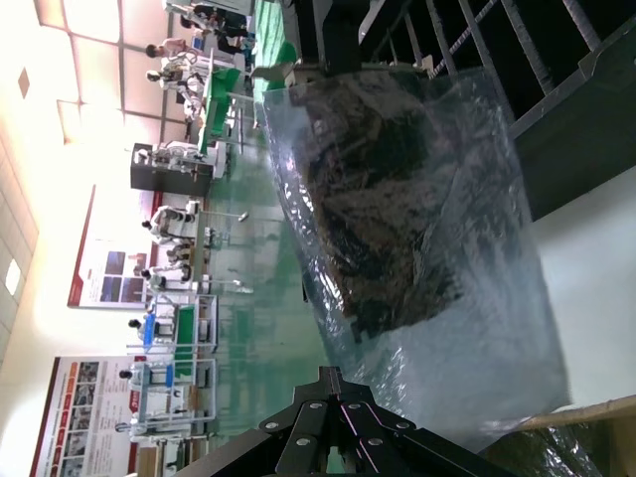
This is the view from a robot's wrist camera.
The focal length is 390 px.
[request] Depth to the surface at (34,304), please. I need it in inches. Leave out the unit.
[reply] 249.7
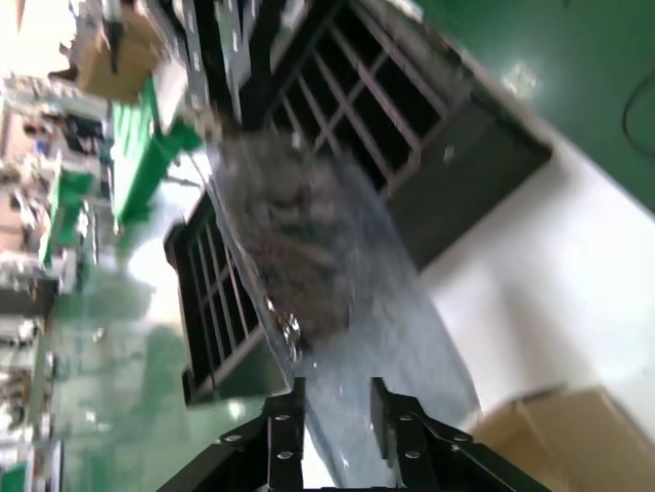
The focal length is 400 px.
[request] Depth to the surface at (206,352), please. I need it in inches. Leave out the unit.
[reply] 25.3
